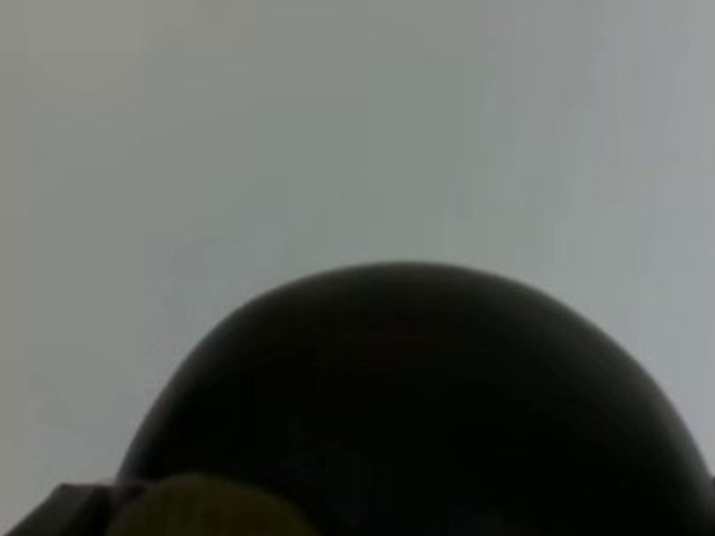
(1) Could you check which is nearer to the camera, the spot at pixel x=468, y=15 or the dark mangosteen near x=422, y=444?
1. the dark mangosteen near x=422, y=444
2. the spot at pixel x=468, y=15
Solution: 1
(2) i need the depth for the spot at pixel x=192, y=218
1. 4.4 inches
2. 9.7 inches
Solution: 2
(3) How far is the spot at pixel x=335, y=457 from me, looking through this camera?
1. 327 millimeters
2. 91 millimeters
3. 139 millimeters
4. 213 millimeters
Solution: 2
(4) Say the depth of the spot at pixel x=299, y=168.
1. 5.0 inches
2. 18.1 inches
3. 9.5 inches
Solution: 3
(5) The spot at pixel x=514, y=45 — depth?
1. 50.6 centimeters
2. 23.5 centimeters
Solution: 2
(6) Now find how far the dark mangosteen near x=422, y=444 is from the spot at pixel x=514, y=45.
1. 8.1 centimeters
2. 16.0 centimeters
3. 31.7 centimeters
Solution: 2
